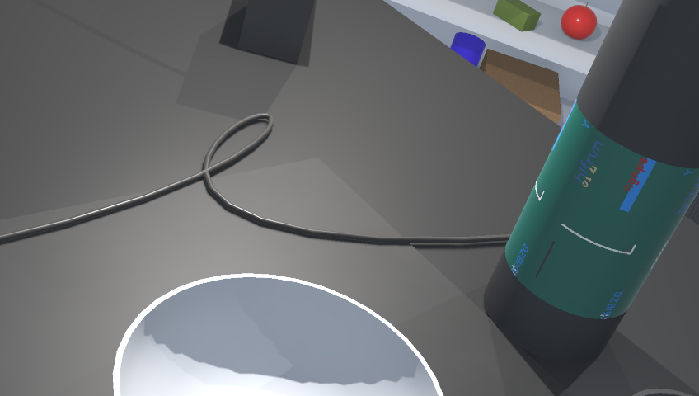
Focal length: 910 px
| estimated 3D distance, pixel (637, 139) to pixel (552, 41) | 134.0 cm |
| pixel (637, 139) camera depth | 50.0 cm |
| depth of pixel (607, 282) | 54.9 cm |
| viewer distance to pixel (405, 357) | 49.3 cm |
| distance to pixel (107, 87) minus distance to pixel (660, 176) | 20.1 cm |
| depth to pixel (552, 41) | 178.9 cm |
